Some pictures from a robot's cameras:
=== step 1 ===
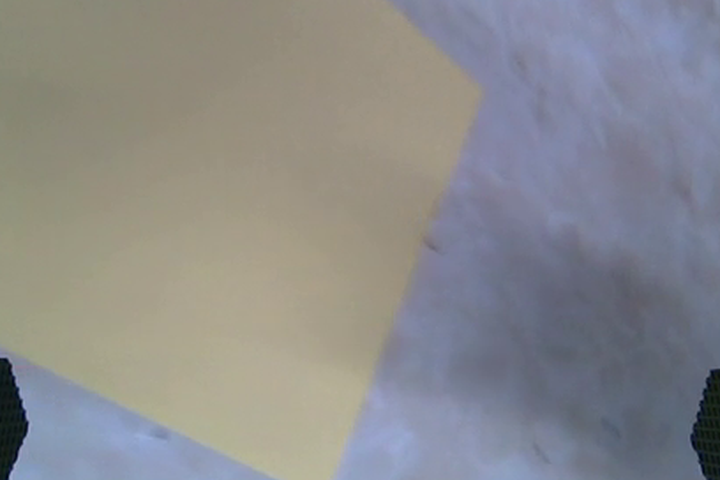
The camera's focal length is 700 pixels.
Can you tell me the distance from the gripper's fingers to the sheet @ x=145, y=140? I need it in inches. 6.3 in
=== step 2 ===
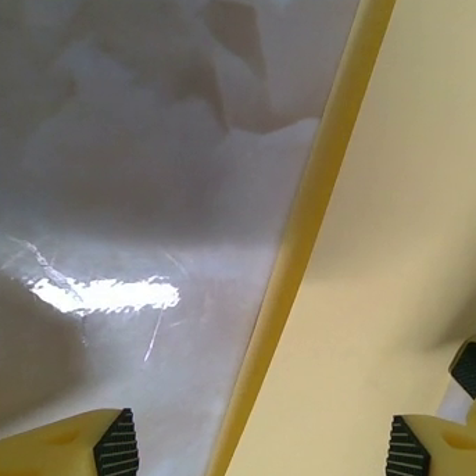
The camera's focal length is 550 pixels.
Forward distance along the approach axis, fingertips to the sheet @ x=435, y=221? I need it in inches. 2.4 in
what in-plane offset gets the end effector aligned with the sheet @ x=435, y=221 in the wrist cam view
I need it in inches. right: 1.7 in, up: 0.6 in
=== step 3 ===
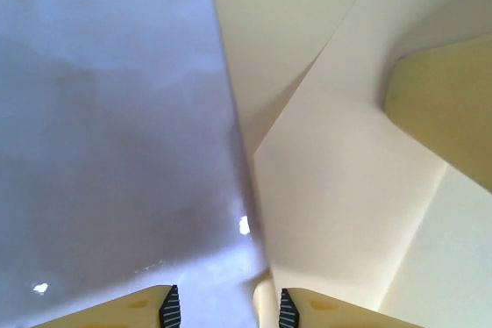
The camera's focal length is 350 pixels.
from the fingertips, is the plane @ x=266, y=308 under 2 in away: yes
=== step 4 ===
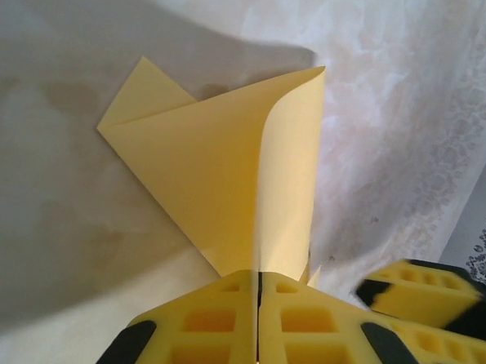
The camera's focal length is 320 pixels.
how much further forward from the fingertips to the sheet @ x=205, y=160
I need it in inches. 0.7 in
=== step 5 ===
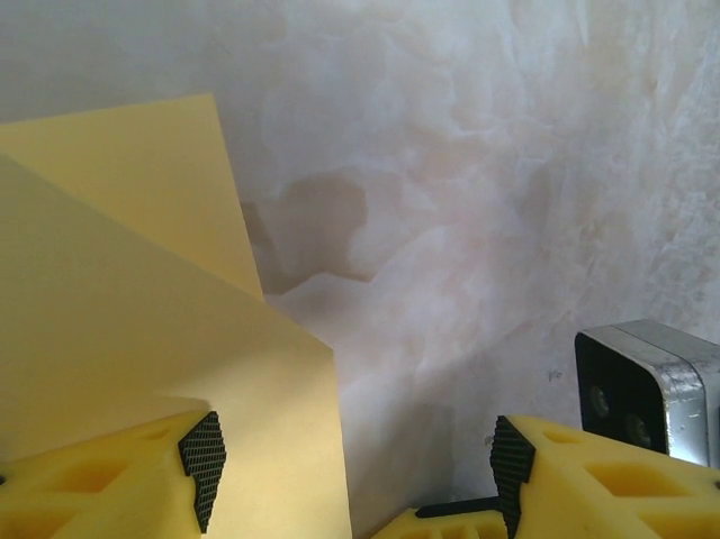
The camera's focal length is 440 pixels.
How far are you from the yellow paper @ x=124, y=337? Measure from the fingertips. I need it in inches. 2.0 in
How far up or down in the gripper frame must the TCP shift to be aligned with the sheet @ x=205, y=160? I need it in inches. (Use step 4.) up: 1.3 in
